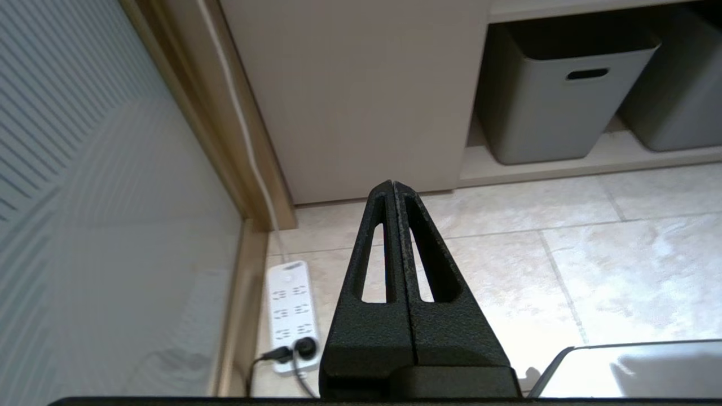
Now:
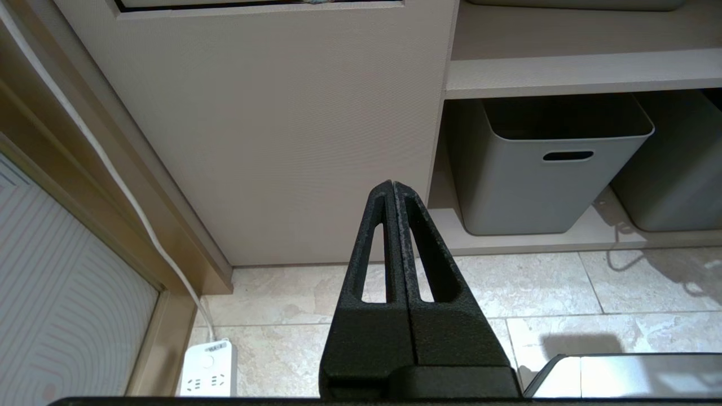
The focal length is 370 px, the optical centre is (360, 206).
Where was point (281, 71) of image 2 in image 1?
[364, 0]
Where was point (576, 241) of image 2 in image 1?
[594, 163]
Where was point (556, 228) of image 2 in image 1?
[576, 153]
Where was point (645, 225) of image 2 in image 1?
[654, 145]
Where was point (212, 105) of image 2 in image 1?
[305, 35]
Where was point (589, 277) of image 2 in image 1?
[608, 194]
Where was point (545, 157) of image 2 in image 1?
[568, 76]
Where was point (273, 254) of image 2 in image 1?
[332, 189]
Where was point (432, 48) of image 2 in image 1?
out of view
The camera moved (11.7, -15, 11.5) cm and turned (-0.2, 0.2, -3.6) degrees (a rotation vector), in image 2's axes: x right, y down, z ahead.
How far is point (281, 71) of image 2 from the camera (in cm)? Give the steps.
Same point in image 1: (364, 0)
Lens distortion: small
Corrected for the turn = (364, 0) rotated by (0.2, -0.2, 3.6) degrees = (376, -1)
Disparity in x = 376 − 281 = 95 px
Pixels from centre = 376 − 360 = 16 px
Depth = (focal length × move right − pixels from centre × move ahead) / disparity = (370 × 11.7 − 16 × 11.5) / 95 = (4329 − 184) / 95 = 4145 / 95 = 43.6 cm
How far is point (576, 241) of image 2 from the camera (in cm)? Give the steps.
Same point in image 1: (594, 163)
Lens distortion: small
Corrected for the turn = (594, 163) rotated by (0.2, -0.2, 3.6) degrees = (595, 177)
Disparity in y = 177 − 241 = -64 px
Pixels from centre = 177 − 206 = -29 px
Depth = (focal length × move down − pixels from centre × move ahead) / disparity = (370 × (-15) − (-29) × 11.5) / (-64) = (-5550 − (-333.5)) / (-64) = -5216.5 / (-64) = 81.5 cm
